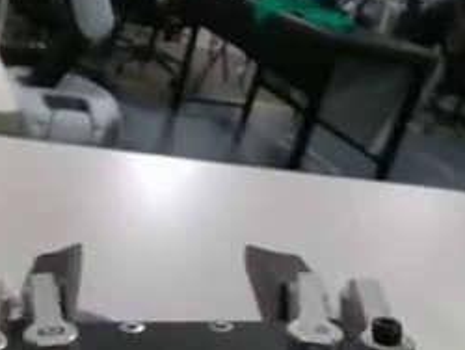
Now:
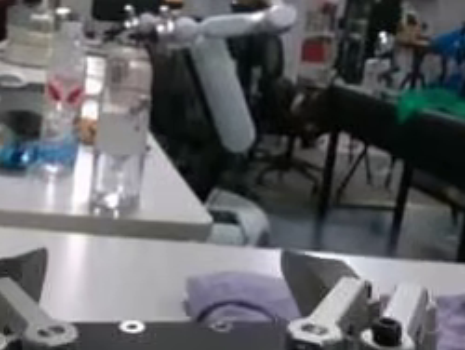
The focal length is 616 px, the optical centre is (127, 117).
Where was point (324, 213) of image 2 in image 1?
[177, 105]
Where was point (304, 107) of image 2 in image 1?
out of view
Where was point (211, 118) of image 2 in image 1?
out of view
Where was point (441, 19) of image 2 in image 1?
out of view
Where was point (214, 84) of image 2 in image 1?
out of view
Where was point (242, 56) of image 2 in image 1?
out of view
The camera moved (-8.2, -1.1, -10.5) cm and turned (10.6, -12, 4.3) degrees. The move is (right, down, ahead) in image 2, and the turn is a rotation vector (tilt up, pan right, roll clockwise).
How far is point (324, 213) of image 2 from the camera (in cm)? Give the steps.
In image 1: (177, 105)
Lens distortion: small
Corrected for the turn = (177, 105) rotated by (-10.6, 12, -4.3) degrees = (316, 213)
Shift in x = 316 - 324 = -8 px, too small to triangulate
Depth ≈ 349.5 cm
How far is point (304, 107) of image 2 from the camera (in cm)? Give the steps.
In image 1: out of view, so can't triangulate
Depth ≈ 366.6 cm
